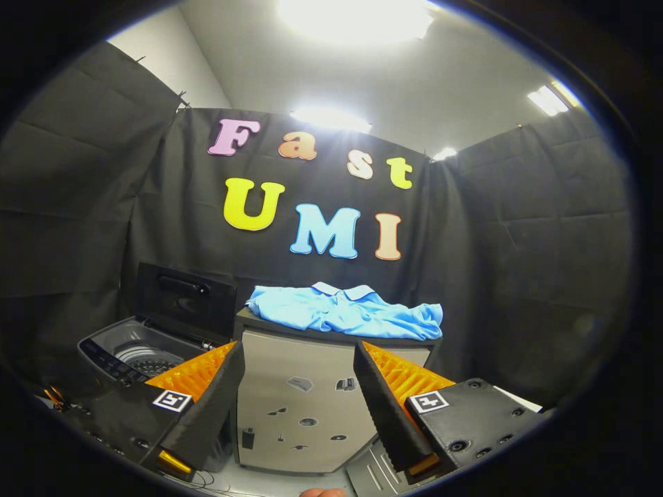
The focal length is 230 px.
Along the camera's viewing axis, the light blue shirt at (344, 310) is 0.444 metres out.
The washing machine at (134, 352) appears at a camera distance of 0.426 metres.
Of the pale cabinet at (300, 407) and point (360, 270), nearest the camera position is the pale cabinet at (300, 407).
The actual distance between the light blue shirt at (344, 310) and point (461, 303) is close to 0.873 metres.
Measured from the camera, point (461, 303) is 1.000 metres away.
